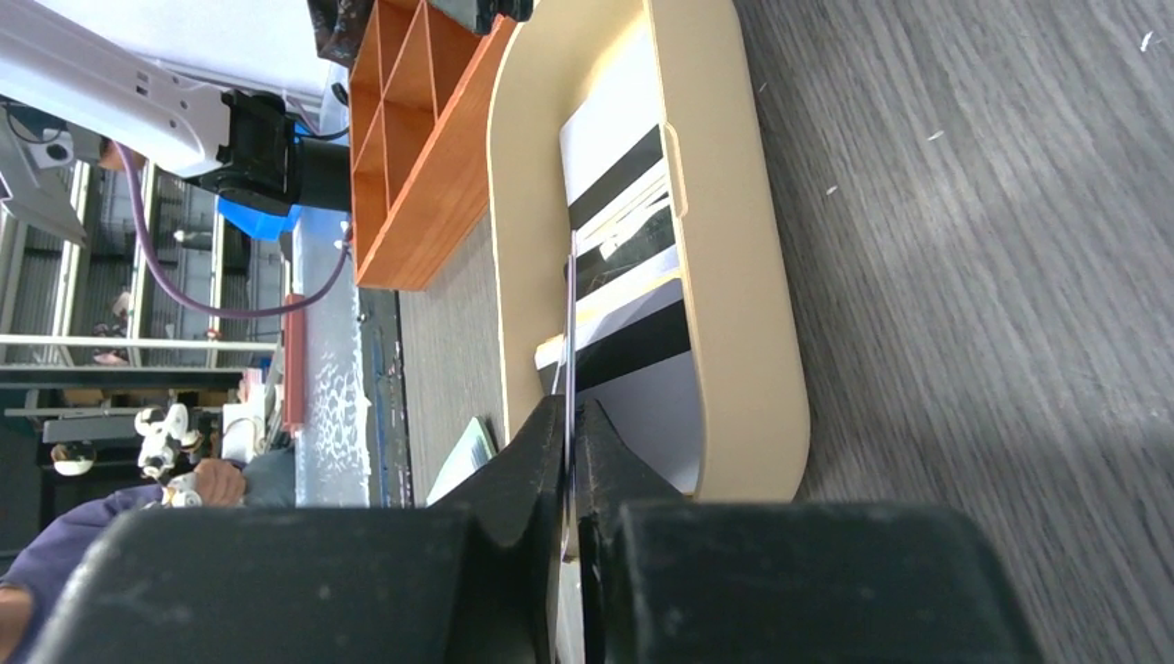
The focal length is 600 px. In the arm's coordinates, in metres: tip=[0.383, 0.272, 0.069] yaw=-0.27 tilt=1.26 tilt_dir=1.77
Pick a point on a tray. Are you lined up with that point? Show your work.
Tray: pixel (734, 278)
Where the gripper would land if lowered straight down: (676, 412)
Error right in the image ≈ 0.030 m
Error up in the image ≈ 0.032 m
Image right, in the arm's axes = (cos(yaw), sin(yaw)) = (cos(-0.27), sin(-0.27)) = (0.964, -0.267)
Image up, in the arm's axes = (-sin(yaw), cos(yaw)) = (0.267, 0.964)
Move = error right × image right + error up × image up = 0.030 × (0.964, -0.267) + 0.032 × (0.267, 0.964) = (0.037, 0.023) m
Target = tip + move = (0.383, 0.272) + (0.037, 0.023) = (0.420, 0.295) m
Distance to move = √(0.037² + 0.023²) = 0.044 m
Lined up (within 0.02 m)? 0.044 ≥ 0.02, so no
